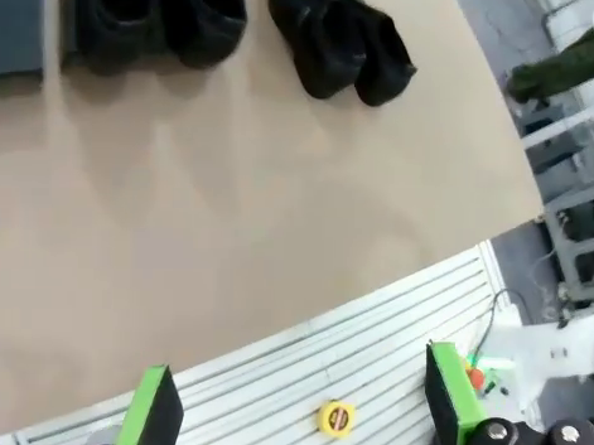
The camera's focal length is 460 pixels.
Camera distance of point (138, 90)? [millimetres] 542 millimetres
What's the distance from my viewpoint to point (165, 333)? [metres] 0.487 metres
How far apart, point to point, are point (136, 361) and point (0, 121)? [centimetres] 31.9 centimetres
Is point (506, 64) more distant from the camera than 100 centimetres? yes
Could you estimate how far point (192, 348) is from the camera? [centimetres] 49.7 centimetres
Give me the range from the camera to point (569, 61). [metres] 2.246 metres
